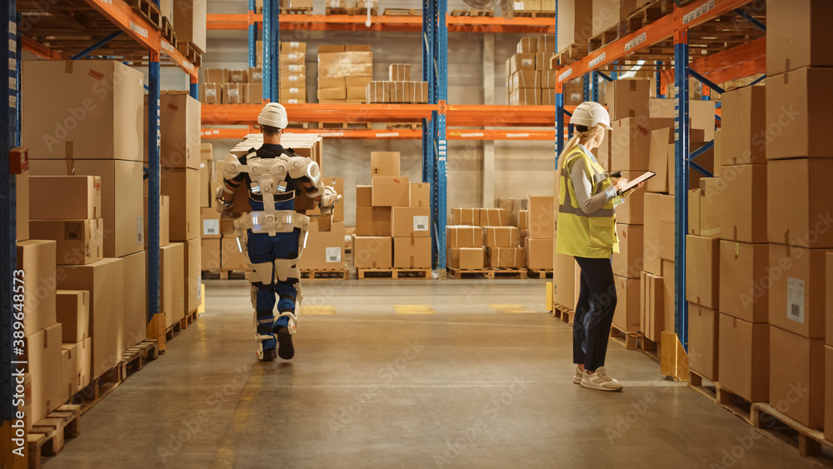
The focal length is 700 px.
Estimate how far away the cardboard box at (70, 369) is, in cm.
408.6
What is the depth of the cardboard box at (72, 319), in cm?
421.9
